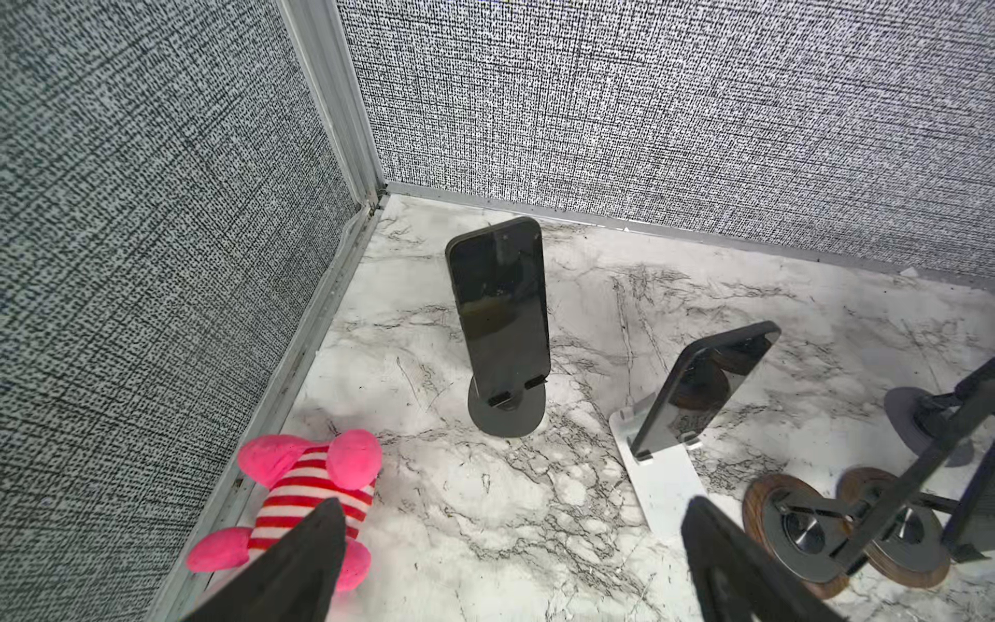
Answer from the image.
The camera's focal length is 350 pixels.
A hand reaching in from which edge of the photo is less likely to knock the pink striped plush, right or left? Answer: right
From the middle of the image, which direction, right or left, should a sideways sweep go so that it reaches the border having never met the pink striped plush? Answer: right
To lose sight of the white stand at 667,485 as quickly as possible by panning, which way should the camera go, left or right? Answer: left
